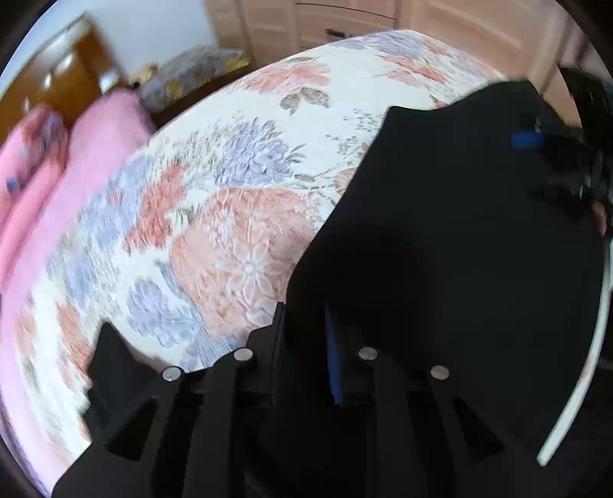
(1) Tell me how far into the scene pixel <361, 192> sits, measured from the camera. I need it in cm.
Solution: 14.2 cm
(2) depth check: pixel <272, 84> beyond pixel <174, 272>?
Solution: yep
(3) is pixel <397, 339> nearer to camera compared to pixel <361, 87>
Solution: yep
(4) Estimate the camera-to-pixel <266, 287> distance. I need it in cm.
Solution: 14.0 cm
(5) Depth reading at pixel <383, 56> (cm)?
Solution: 24.5 cm
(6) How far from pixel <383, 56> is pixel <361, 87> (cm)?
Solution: 12.8 cm
